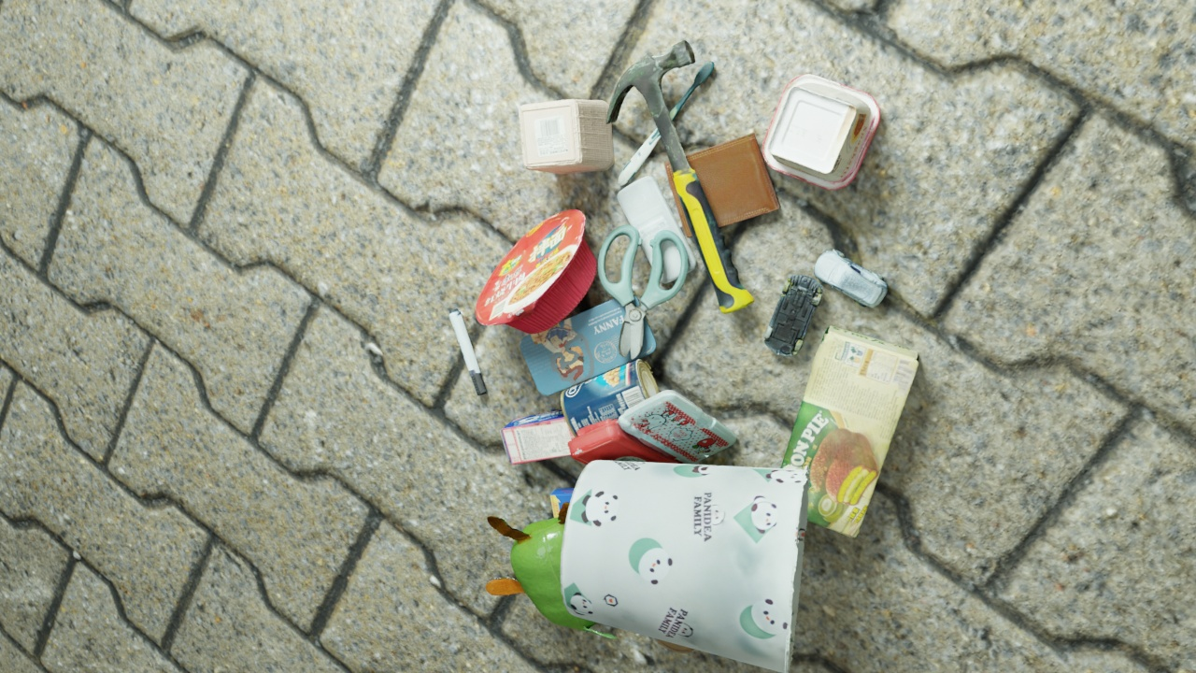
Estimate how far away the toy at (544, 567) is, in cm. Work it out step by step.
Endpoints: (554, 494), (602, 637)
Real size ≈ 20.8 cm
Size in the image = √((602 - 554)² + (637 - 494)²) = 151 px
Focal length ≈ 860 px
Depth = focal length · real size / size in the image = 860 · 20.8 / 151 = 118.5 cm
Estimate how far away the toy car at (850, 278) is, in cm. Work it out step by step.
Endpoints: (817, 258), (883, 298)
Real size ≈ 9.3 cm
Size in the image = √((883 - 817)² + (298 - 258)²) = 77 px
Depth = focal length · real size / size in the image = 860 · 9.3 / 77 = 103.9 cm
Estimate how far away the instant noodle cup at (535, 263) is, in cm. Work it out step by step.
Endpoints: (582, 213), (482, 324)
Real size ≈ 19.3 cm
Size in the image = √((582 - 482)² + (324 - 213)²) = 149 px
Depth = focal length · real size / size in the image = 860 · 19.3 / 149 = 111.4 cm
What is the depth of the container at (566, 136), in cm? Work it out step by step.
Endpoints: (520, 136), (612, 136)
Real size ≈ 11.4 cm
Size in the image = 612 - 520 = 92 px
Depth = focal length · real size / size in the image = 860 · 11.4 / 92 = 106.6 cm
